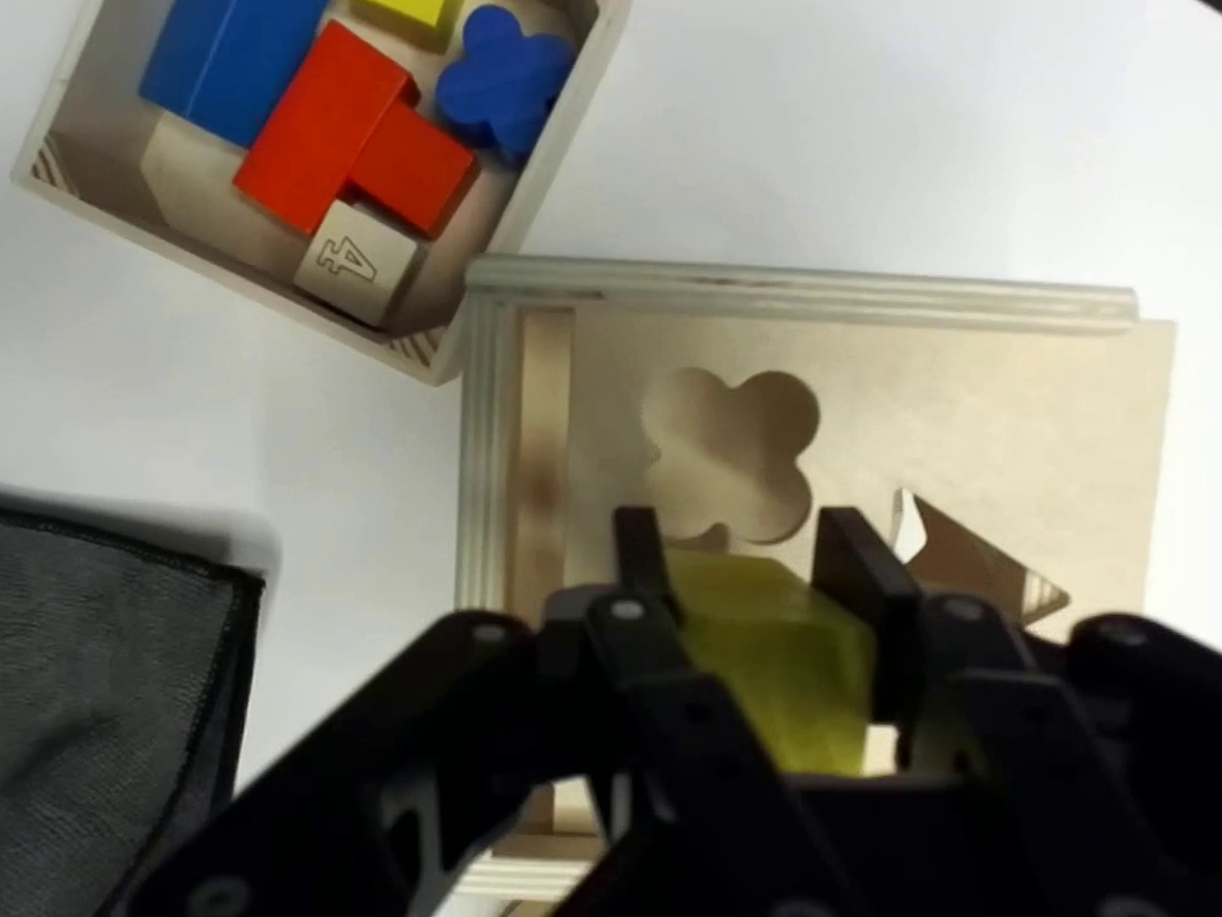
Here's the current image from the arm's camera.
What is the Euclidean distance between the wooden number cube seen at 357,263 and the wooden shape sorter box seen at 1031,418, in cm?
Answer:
Approx. 19.9cm
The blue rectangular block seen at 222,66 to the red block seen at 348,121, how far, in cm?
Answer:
Approx. 3.9cm
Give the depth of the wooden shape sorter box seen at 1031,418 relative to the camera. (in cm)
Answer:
Approx. 20.9cm
